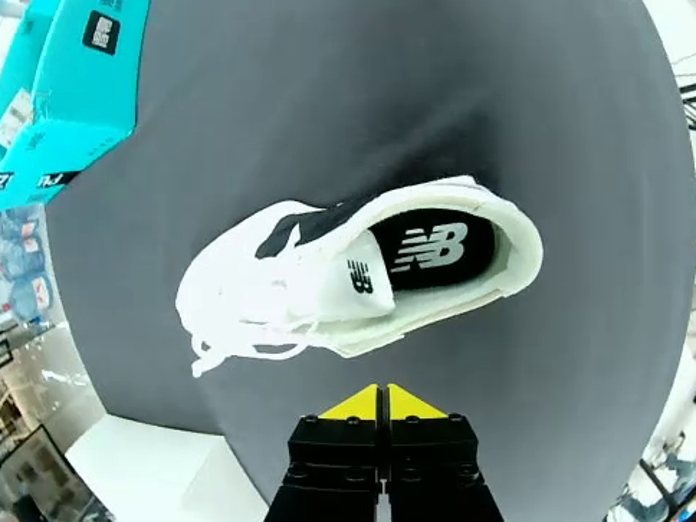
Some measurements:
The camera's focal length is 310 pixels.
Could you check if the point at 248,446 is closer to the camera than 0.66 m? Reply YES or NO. YES
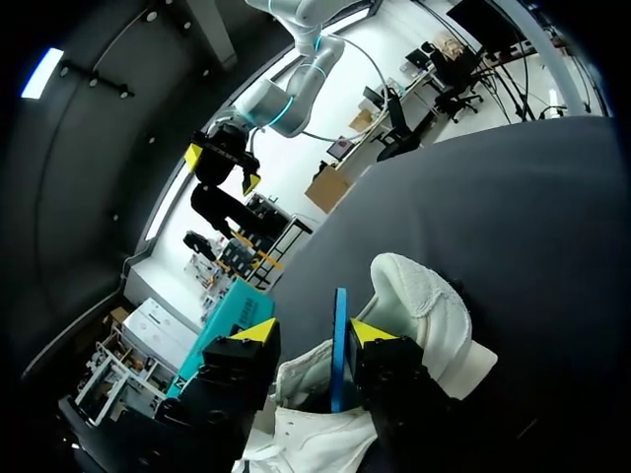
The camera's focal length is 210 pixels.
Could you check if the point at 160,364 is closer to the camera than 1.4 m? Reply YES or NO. NO
